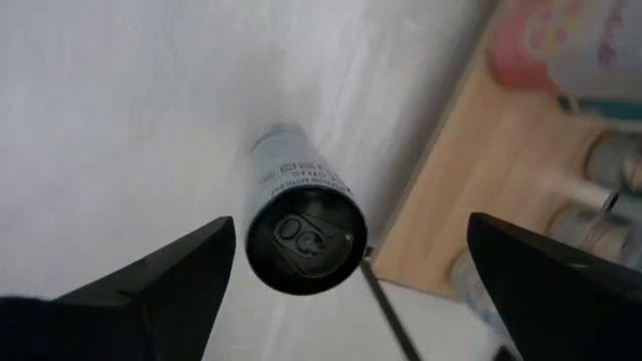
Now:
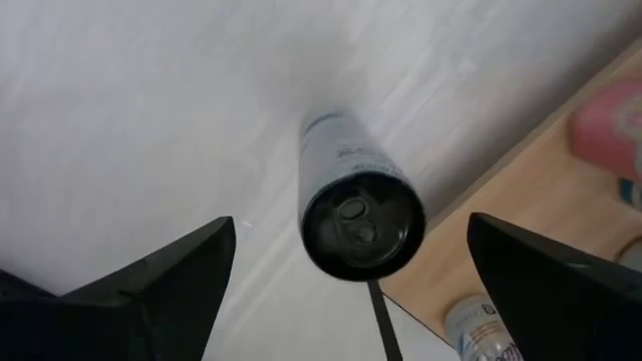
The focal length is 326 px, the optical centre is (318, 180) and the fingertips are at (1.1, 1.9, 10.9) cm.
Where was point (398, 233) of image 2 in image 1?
[346, 236]
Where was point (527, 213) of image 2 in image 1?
[481, 165]
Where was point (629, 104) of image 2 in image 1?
[529, 27]
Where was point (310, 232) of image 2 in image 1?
[255, 256]
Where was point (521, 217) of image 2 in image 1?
[477, 172]
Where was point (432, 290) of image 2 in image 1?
[427, 258]
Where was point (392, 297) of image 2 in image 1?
[392, 279]
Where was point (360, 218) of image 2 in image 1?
[299, 235]
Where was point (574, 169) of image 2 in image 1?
[509, 102]
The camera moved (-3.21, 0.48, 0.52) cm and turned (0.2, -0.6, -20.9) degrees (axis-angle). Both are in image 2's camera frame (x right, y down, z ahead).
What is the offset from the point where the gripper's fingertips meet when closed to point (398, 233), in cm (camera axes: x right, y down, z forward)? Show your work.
Same point in image 1: (346, 236)
Lens distortion: small
Without the rotation = (346, 236) rotated by (-0.2, 0.6, 20.9) degrees = (327, 244)
Parallax in x = 327 - 398 = -71 px
Pixels from centre = 327 - 318 = 9 px
Depth = (focal length * move right - pixels from centre * move ahead) / parallax = (326 * (-3.21) - 9 * 0.52) / (-71) = (-1046.46 - 4.68) / (-71) = -1051.14 / (-71) = 14.8 cm
Right of the camera = (x - centre x) * depth / focal length = (398 - 318) * 14.8 / 326 = 3.6 cm
Down from the camera = (y - centre y) * depth / focal length = (233 - 180) * 14.8 / 326 = 2.4 cm
Offset = (right, down, depth) - fingertips = (3.6, 2.4, 14.8) - (1.1, 1.9, 10.9) = (2.5, 0.5, 3.9) cm
Between the fingers? no
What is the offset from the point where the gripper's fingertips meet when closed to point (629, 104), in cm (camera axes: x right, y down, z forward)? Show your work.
Same point in image 1: (529, 27)
Lens distortion: small
Without the rotation = (529, 27) rotated by (-0.2, 0.6, 20.9) degrees = (574, 114)
Parallax in x = 574 - 629 = -55 px
Pixels from centre = 574 - 318 = 256 px
Depth = (focal length * move right - pixels from centre * move ahead) / parallax = (326 * (-3.21) - 256 * 0.52) / (-55) = (-1046.46 - 133.12) / (-55) = -1179.58 / (-55) = 21.4 cm
Right of the camera: about 20.7 cm
Down from the camera: about -5.0 cm
Offset = (right, down, depth) - fingertips = (20.7, -5.0, 21.4) - (1.1, 1.9, 10.9) = (19.6, -6.9, 10.5) cm
Between the fingers? no
